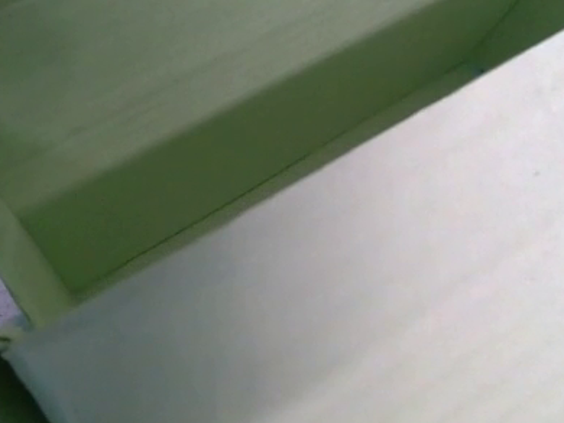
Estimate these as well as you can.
what is distance of the point at x=272, y=260 to the camera
Use cm.

4.6 centimetres

How far does the point at x=221, y=415 lie from the point of view of this shot? Use cm.

4.3 centimetres

What is the depth value of the point at x=77, y=371? Use cm.

4.0 centimetres

What's the as-the-crow-flies distance from the point at x=77, y=371 to the point at x=272, y=260? Use cm.

1.8 centimetres

Using depth, how far is the point at x=544, y=259 from the point at x=528, y=130? Use cm.

1.3 centimetres

What's the 3D distance the point at x=221, y=415 to the point at x=314, y=298? Use cm.

1.2 centimetres

